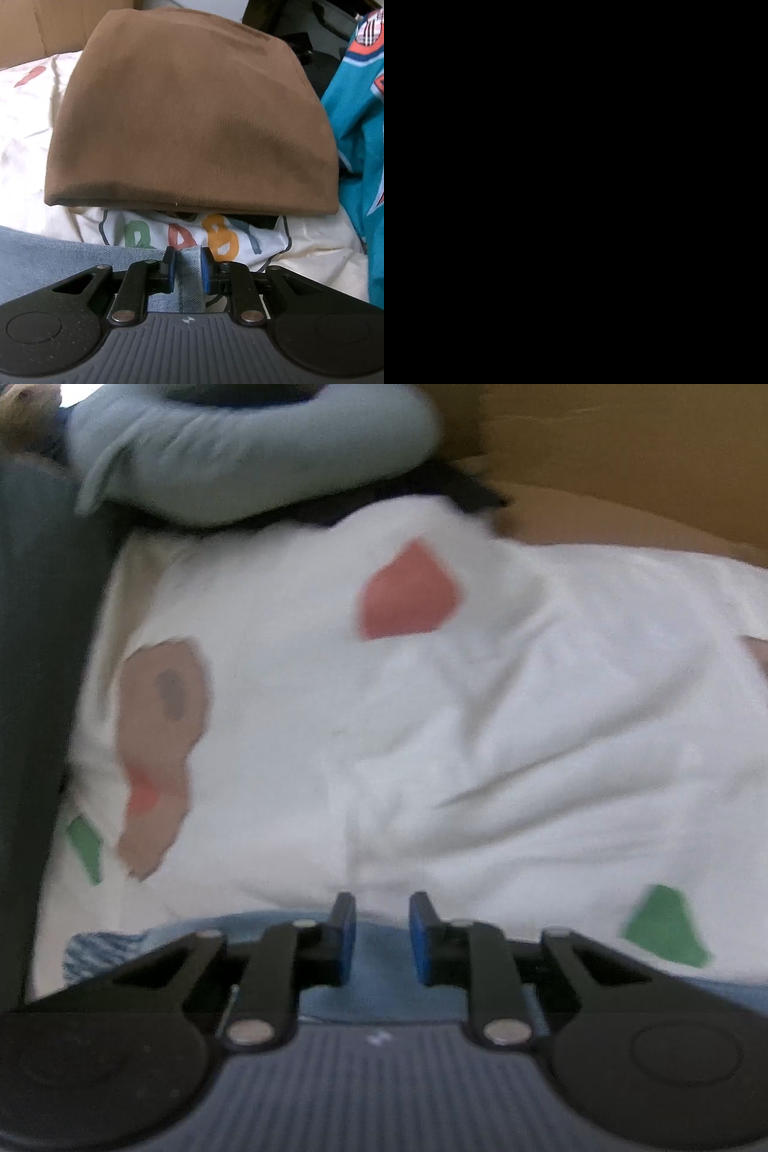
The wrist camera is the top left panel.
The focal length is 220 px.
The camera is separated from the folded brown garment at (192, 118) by 0.168 m.
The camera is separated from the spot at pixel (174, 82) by 0.172 m.
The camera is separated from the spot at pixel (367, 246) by 0.178 m.
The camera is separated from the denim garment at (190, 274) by 0.137 m.
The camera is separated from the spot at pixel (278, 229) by 0.208 m.
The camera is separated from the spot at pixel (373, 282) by 0.151 m.
